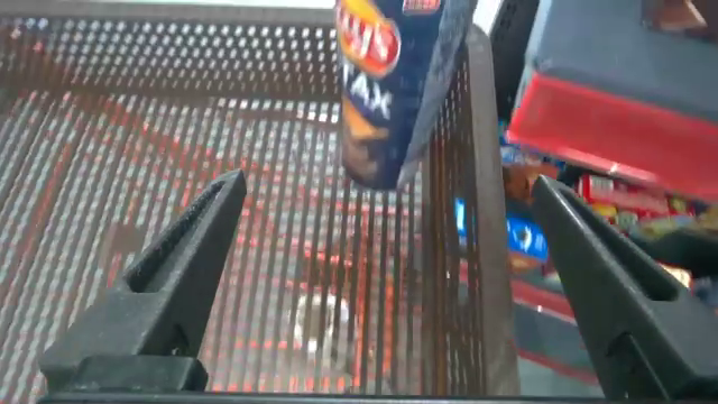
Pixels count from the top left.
<question>Distance of the surface at (470, 70) relative to the can at (386, 91)? Answer in cm. Leave out the unit.</question>
<answer>10.3</answer>
<question>Please identify which of the surface at (523, 120) and the surface at (169, 76) is nearest the camera.</question>
<answer>surface at (523, 120)</answer>
<question>Give me the depth of the can at (386, 91). Answer in cm. Leave out the unit.</question>
<answer>18.5</answer>
<question>Camera-to-surface at (470, 70) range? Answer in cm. Leave out the unit.</question>
<answer>25.6</answer>
